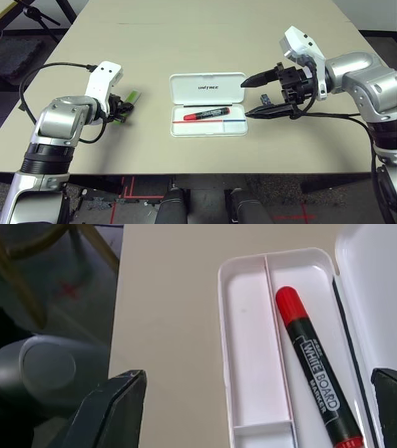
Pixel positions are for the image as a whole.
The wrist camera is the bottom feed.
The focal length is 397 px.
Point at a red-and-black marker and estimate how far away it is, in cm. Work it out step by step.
Location: (322, 371)
Opposite edges: (305, 376), (330, 367)
Span in pixels = √((330 − 305)² + (376 − 367)²) = 27 px
Real span ≈ 1.6 cm
Distance = focal length × real span ÷ span in pixels = 397 × 1.6 ÷ 27 = 23.5 cm
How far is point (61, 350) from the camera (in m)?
0.453
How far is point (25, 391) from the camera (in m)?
0.415
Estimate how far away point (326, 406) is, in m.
0.239
